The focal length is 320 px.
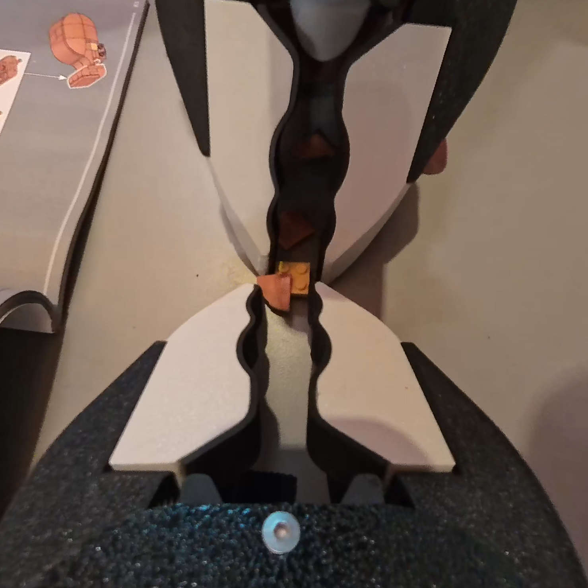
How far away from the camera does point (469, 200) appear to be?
0.553 feet

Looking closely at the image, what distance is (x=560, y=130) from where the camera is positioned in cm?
18.1

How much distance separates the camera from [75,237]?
0.149 m

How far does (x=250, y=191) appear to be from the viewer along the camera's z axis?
11.9 centimetres

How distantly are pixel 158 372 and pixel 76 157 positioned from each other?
5.61 inches

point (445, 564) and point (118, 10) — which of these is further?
point (118, 10)

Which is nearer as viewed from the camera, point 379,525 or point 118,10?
point 379,525

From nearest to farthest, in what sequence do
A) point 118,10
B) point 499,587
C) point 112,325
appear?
point 499,587
point 112,325
point 118,10

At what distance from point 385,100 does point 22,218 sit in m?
0.165

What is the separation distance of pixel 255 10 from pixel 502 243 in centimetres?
14.3

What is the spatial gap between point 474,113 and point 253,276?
0.150 m

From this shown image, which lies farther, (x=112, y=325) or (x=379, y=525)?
(x=112, y=325)

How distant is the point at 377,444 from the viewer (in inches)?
2.53

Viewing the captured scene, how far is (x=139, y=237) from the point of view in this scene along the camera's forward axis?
0.515 ft

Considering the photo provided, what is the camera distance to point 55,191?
0.156 meters

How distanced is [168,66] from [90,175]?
7.9 cm

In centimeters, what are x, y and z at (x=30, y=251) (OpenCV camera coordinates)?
(-12.1, -1.9, 14.6)

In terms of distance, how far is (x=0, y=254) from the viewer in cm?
14.5

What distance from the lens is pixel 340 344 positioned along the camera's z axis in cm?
9.2

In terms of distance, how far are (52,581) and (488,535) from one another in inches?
2.58

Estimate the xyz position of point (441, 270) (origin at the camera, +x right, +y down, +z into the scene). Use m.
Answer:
(0.071, -0.010, 0.158)

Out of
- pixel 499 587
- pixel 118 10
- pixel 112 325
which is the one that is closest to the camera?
pixel 499 587

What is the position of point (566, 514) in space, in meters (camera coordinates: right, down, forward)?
(0.112, 0.092, 0.129)
